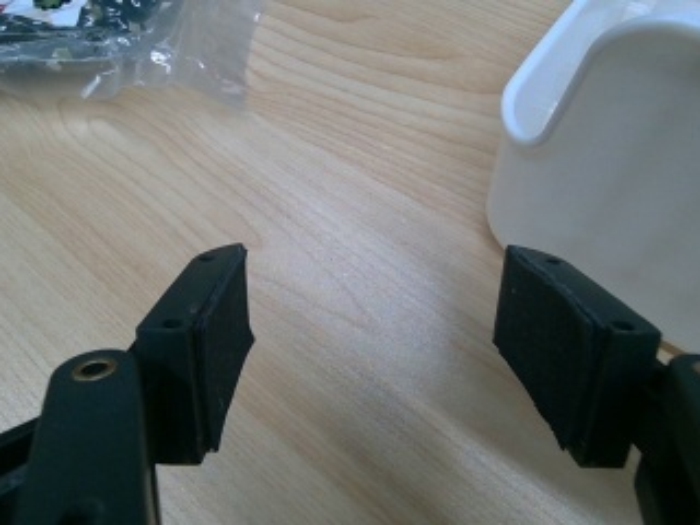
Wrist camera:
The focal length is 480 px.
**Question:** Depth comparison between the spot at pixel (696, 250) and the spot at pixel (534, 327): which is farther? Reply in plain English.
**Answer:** It's the spot at pixel (696, 250).

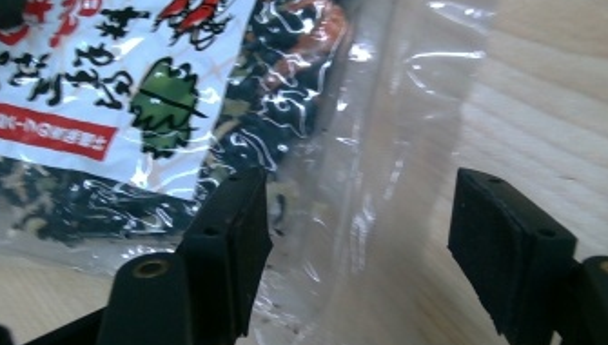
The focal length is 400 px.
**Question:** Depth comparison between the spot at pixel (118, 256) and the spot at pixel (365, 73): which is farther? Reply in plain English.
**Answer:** It's the spot at pixel (365, 73).

